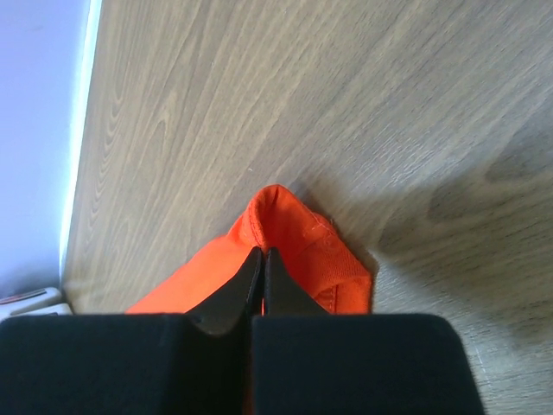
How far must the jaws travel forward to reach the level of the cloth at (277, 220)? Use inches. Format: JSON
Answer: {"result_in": 0.7}
